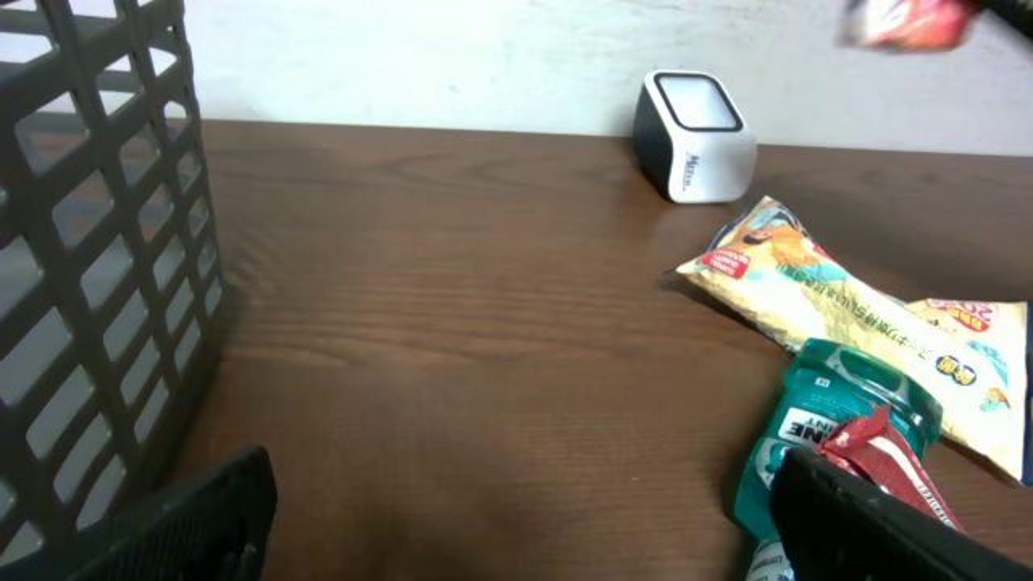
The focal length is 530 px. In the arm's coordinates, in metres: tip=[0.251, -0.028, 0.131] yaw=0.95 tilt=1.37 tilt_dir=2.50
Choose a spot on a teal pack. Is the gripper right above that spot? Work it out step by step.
Teal pack: pixel (841, 384)
Where the gripper would land: below the picture
Error right in the picture ≈ 0.183 m
Error up in the picture ≈ 0.134 m
Picture right, in the arm's axes = (cos(yaw), sin(yaw)) = (cos(0.95), sin(0.95)) = (0.582, 0.813)
Picture up, in the arm's axes = (-sin(yaw), cos(yaw)) = (-0.813, 0.582)
Move = error right × picture right + error up × picture up = 0.183 × (0.582, 0.813) + 0.134 × (-0.813, 0.582) = (-0.002, 0.227) m
New position = tip + move = (0.251, -0.028) + (-0.002, 0.227) = (0.249, 0.199) m
Length of the move = √((-0.002)² + 0.227²) = 0.227 m
Lined up (within 0.02 m)? 0.227 ≥ 0.02, so no
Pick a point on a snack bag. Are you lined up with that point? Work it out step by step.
Snack bag: pixel (765, 268)
Where the gripper would land: below the picture
Error right in the picture ≈ 0.170 m
Error up in the picture ≈ 0.223 m
Picture right, in the arm's axes = (cos(yaw), sin(yaw)) = (cos(0.95), sin(0.95)) = (0.582, 0.813)
Picture up, in the arm's axes = (-sin(yaw), cos(yaw)) = (-0.813, 0.582)
Move = error right × picture right + error up × picture up = 0.170 × (0.582, 0.813) + 0.223 × (-0.813, 0.582) = (-0.082, 0.268) m
New position = tip + move = (0.251, -0.028) + (-0.082, 0.268) = (0.169, 0.240) m
Length of the move = √((-0.082)² + 0.268²) = 0.280 m
Lined up (within 0.02 m)? 0.280 ≥ 0.02, so no
